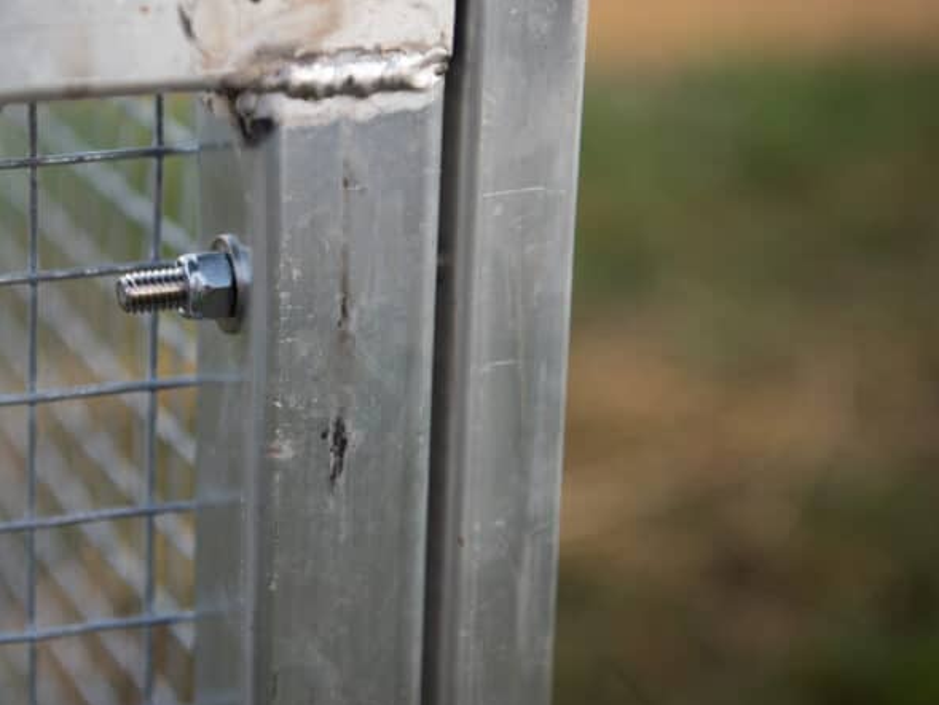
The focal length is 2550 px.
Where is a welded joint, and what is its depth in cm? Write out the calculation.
Position in the image: (330, 90)
Edge pixels: (216, 109), (445, 69)
Apparent size = √((445 − 216)² + (109 − 69)²) = 232 px
Physical size ≈ 4.0 cm
Depth = focal length × physical size / apparent size = 2550 × 4.0 / 232 = 44.0 cm
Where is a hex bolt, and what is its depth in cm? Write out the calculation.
Position in the image: (193, 284)
Edge pixels: (118, 294), (249, 278)
Apparent size = √((249 − 118)² + (294 − 278)²) = 132 px
Physical size ≈ 2.4 cm
Depth = focal length × physical size / apparent size = 2550 × 2.4 / 132 = 46.4 cm
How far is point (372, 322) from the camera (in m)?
0.453
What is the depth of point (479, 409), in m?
0.463
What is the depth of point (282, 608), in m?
0.459
